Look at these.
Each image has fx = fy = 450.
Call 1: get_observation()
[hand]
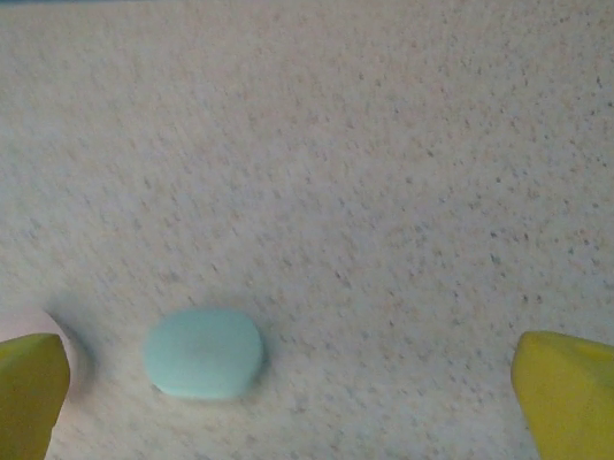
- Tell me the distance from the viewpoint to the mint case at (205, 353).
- About 0.216m.
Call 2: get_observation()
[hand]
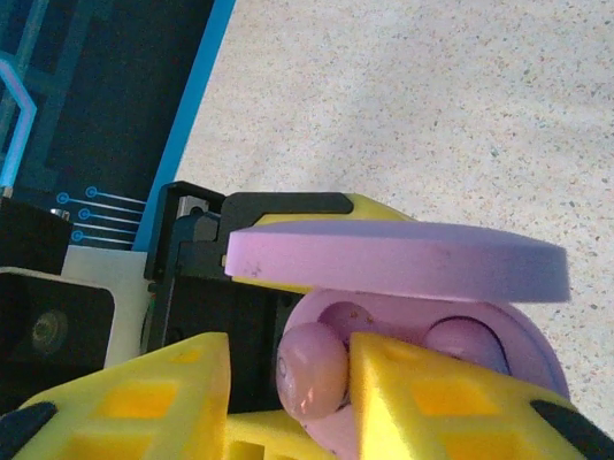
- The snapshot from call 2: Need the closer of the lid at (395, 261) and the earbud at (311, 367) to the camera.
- The lid.
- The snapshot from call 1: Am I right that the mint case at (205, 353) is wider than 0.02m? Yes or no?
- Yes.
